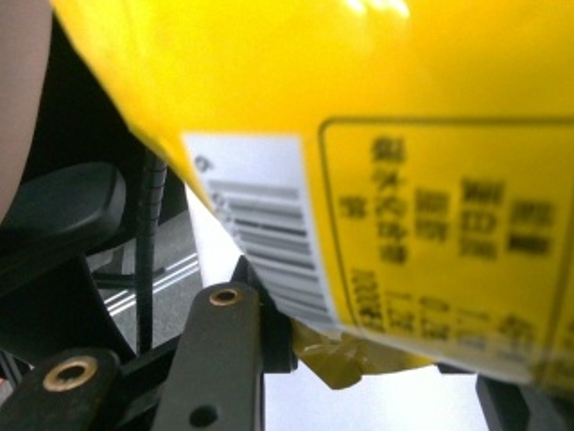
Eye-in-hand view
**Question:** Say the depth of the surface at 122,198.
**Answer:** I'd estimate 288 millimetres.

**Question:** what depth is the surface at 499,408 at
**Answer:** The surface at 499,408 sits about 70 millimetres away.

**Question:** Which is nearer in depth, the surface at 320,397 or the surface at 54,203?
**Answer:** Looks like the surface at 320,397.

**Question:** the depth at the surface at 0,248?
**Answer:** I'd say 251 millimetres.

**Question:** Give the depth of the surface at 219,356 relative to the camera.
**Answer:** I'd estimate 67 millimetres.

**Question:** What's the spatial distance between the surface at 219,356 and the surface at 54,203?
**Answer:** The distance is about 250 millimetres.

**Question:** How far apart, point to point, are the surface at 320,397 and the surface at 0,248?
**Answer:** ~210 millimetres

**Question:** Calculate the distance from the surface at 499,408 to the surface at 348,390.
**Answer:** Best guess: 122 millimetres.

